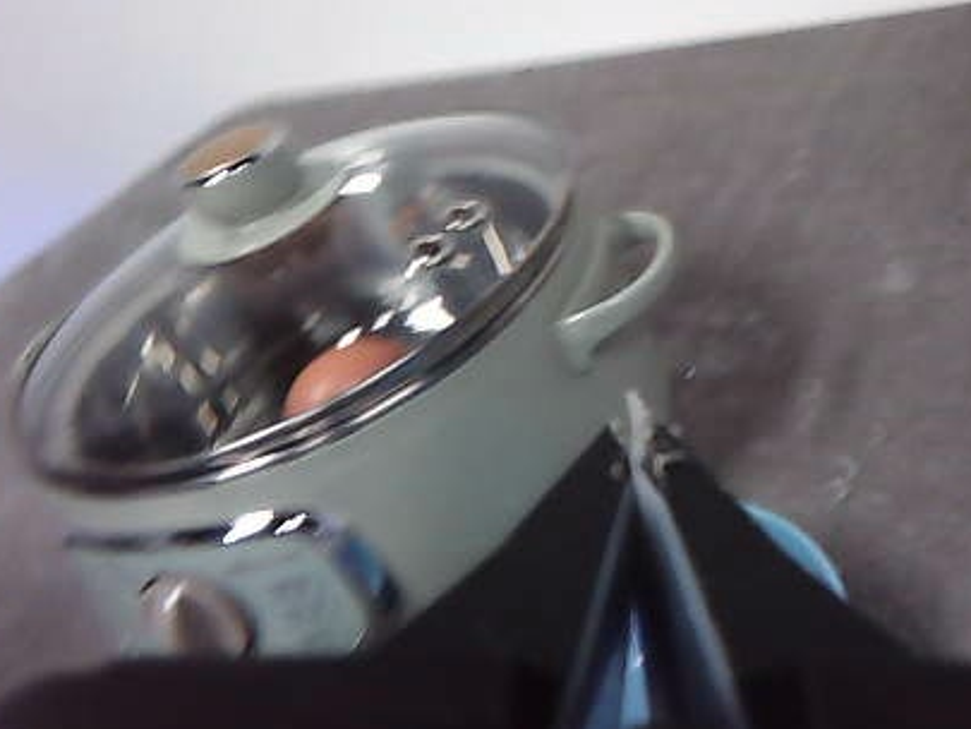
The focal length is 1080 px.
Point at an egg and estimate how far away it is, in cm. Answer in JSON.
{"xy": [339, 363], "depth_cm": 46.8}
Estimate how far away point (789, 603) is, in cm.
8.7
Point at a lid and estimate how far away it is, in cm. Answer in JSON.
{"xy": [322, 279], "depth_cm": 52.4}
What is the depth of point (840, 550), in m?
0.411
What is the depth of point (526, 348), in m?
0.373
